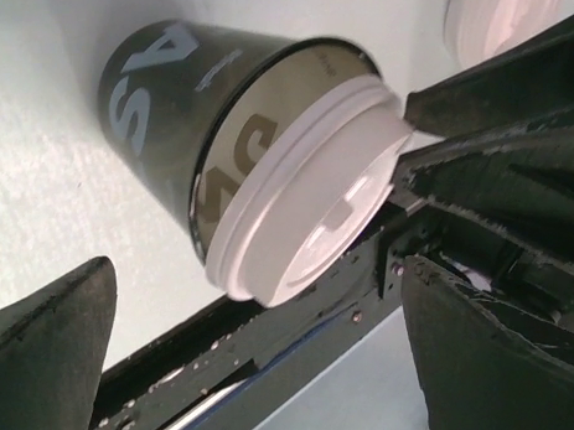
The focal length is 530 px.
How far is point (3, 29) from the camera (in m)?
0.185
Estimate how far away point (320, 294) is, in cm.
40.8
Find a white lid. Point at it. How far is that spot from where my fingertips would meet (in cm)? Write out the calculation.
Where the fingertips would meet: pixel (257, 267), depth ~ 14.9 cm
White lid: pixel (316, 186), depth ~ 14.5 cm
Ahead = object depth - fingertip depth = 14.5 - 14.9 = -0.4 cm
Right of the fingertips ~ 1.6 cm
Down from the fingertips ~ -2.2 cm
Distance = sqrt(ahead**2 + right**2 + down**2) = sqrt((-0.4)**2 + 1.6**2 + (-2.2)**2) = 2.7 cm
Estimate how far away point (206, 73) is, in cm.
16.6
